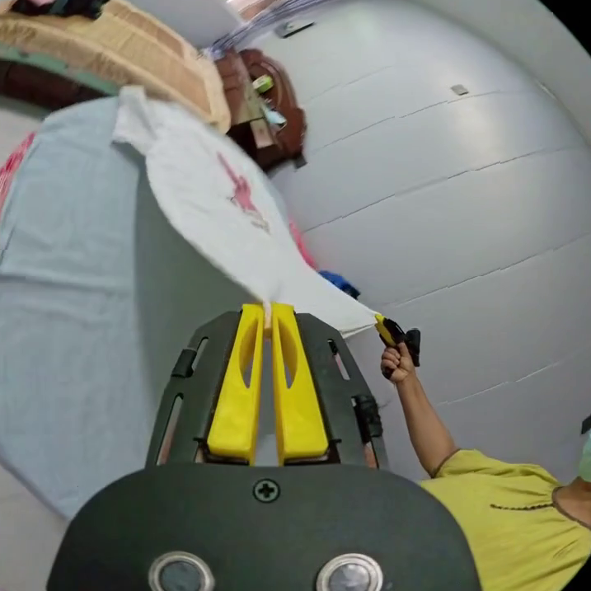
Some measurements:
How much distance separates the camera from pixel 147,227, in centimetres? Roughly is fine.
44 cm
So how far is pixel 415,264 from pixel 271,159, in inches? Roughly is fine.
54 in
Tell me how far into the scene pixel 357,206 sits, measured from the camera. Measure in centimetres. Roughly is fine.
152 cm
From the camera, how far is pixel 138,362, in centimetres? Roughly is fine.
34 cm
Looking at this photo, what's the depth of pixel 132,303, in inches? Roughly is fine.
14 in
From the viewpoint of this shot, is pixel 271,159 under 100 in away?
yes
